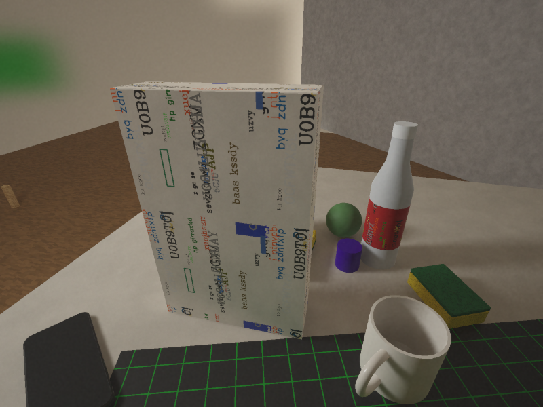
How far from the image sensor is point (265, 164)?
256 mm

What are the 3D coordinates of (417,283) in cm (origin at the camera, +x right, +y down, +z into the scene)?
(21.4, 11.8, 41.8)

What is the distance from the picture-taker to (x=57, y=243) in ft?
6.787

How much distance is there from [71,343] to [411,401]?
392mm

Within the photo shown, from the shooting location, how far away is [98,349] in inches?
13.43

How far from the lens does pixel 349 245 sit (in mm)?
463

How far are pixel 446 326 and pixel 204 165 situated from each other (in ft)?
0.945

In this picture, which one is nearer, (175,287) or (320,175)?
(175,287)

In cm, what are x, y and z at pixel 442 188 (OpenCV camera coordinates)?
(44.2, -4.0, 73.7)

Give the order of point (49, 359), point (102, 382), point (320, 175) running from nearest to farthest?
point (102, 382), point (49, 359), point (320, 175)

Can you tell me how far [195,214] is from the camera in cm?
30.2

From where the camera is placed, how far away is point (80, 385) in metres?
0.304

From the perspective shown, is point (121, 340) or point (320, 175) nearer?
point (121, 340)

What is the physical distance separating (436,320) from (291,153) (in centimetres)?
23.4

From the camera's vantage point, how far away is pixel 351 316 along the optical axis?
0.389 meters

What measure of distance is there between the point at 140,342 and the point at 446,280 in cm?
42.3

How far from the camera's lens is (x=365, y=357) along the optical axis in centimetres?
31.0

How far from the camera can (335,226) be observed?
51.9cm

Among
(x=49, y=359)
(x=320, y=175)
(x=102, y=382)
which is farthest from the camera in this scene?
(x=320, y=175)

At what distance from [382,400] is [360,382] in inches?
2.42

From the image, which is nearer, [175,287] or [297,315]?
[297,315]

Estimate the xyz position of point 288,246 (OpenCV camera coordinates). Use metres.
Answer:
(0.018, 0.044, 0.293)

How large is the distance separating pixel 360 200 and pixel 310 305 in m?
0.353
